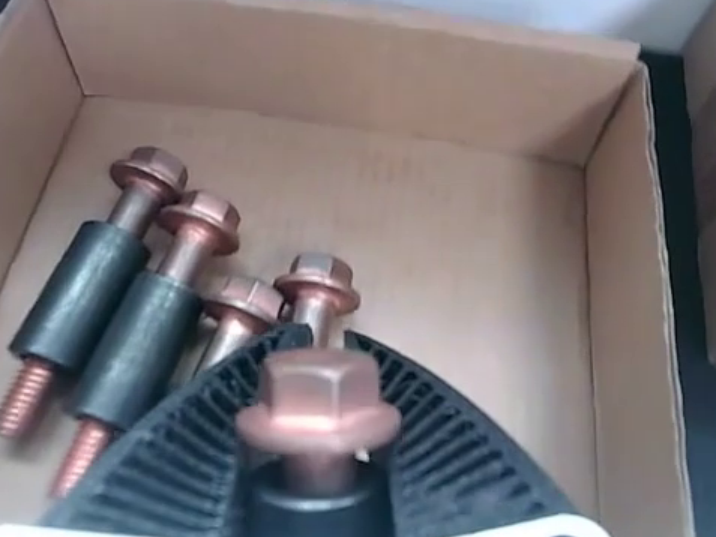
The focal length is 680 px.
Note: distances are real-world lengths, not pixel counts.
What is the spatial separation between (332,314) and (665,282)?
75mm

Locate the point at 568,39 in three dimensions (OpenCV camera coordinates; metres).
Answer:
(0.053, -0.058, 0.171)

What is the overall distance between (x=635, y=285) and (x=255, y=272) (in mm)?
91

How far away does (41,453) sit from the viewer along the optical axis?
0.156 m

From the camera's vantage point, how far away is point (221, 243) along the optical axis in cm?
17.1

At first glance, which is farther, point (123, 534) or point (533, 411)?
point (533, 411)

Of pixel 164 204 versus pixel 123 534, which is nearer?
pixel 123 534

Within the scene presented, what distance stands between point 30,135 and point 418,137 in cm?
10.6

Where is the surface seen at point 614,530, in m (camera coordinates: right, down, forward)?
(0.055, 0.056, 0.151)

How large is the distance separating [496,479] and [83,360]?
10.2cm

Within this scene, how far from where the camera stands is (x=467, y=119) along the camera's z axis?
19.3 cm

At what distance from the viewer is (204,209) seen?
0.542 feet

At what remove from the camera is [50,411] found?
15.9 cm

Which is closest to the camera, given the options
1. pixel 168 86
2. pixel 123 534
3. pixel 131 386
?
pixel 123 534

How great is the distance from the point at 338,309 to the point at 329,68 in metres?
0.067

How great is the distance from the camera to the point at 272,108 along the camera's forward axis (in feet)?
0.655

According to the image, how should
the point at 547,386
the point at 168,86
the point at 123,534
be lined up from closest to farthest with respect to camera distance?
the point at 123,534 < the point at 547,386 < the point at 168,86

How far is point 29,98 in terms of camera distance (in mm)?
171

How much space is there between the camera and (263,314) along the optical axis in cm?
16.1

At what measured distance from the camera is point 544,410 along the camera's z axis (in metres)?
0.166

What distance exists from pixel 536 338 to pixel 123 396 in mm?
99

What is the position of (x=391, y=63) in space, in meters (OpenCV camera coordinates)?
(0.009, -0.055, 0.180)

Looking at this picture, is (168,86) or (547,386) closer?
(547,386)
